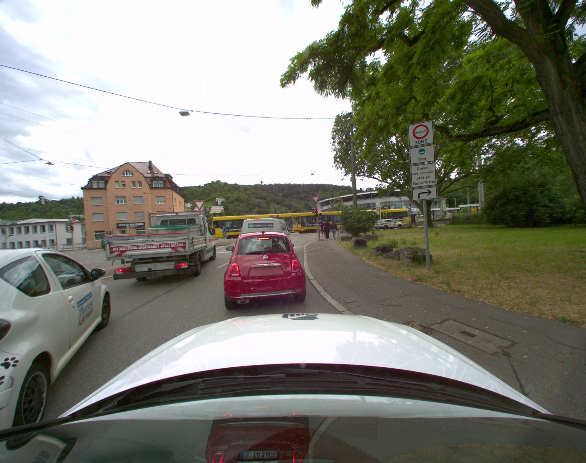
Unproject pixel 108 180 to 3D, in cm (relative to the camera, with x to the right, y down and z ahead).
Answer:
(-3752, -979, 4372)

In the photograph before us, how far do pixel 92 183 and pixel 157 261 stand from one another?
173 ft

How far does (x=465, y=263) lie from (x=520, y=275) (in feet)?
4.53

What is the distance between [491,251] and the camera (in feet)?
25.2

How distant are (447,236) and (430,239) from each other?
2328 mm

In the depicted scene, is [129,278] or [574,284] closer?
[574,284]

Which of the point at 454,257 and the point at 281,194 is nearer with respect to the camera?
the point at 454,257

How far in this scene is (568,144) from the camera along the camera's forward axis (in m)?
4.15

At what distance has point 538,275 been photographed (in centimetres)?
464

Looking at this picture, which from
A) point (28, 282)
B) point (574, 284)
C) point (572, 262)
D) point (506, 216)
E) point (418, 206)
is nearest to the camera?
point (28, 282)

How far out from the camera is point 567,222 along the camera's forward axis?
19.7 m

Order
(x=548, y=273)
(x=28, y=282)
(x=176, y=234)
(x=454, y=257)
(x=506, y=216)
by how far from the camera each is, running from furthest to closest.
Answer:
(x=506, y=216) → (x=176, y=234) → (x=454, y=257) → (x=548, y=273) → (x=28, y=282)

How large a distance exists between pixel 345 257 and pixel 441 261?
11.4 ft

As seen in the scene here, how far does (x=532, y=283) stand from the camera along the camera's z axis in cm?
427

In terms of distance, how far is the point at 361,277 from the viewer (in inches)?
235

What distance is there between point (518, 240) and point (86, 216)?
199 feet

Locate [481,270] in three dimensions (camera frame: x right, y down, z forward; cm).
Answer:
(452, 97, 537)

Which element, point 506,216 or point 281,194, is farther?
point 281,194

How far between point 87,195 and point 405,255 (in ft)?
189

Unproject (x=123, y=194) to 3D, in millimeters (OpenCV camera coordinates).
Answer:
(-35259, -7060, 44399)

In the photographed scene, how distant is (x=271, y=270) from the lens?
422cm

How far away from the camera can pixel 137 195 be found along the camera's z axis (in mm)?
45162

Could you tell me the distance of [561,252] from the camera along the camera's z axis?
6469 mm
